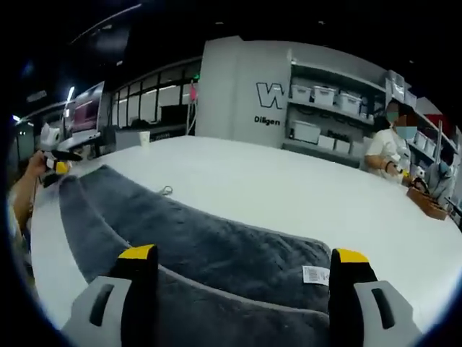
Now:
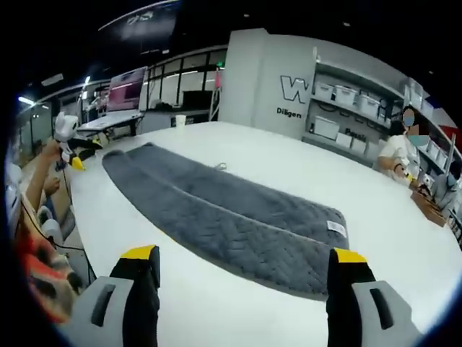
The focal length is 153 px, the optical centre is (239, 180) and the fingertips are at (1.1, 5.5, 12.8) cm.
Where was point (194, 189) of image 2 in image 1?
[123, 224]
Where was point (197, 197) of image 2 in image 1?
[120, 237]
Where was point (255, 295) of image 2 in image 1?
out of view
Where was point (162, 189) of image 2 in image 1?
[90, 224]
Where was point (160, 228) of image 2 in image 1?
[84, 275]
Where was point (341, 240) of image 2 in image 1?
[324, 294]
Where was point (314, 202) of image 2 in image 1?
[284, 234]
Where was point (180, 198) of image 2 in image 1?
[103, 237]
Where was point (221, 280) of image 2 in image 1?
out of view
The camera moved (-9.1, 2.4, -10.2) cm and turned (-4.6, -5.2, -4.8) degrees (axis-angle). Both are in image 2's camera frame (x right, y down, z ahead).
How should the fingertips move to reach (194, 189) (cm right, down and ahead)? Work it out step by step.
In image 1: (123, 224)
Lens distortion: too large to triangulate
Depth by eye ≈ 33.0 cm
Right of the camera ≈ -9.9 cm
Down from the camera ≈ 2.0 cm
Offset = (right, down, depth) - fingertips = (-9.9, 2.0, 33.0) - (1.1, 5.5, 12.8) = (-11.0, -3.5, 20.2) cm
Would the fingertips close on that exact spot? no
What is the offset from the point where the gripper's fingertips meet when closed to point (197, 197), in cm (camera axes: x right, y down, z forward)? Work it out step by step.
In image 1: (120, 237)
Lens distortion: too large to triangulate
Depth by eye ≈ 30.2 cm
Right of the camera ≈ -8.6 cm
Down from the camera ≈ 3.6 cm
Offset = (right, down, depth) - fingertips = (-8.6, 3.6, 30.2) - (1.1, 5.5, 12.8) = (-9.7, -1.9, 17.4) cm
Would the fingertips close on that exact spot? no
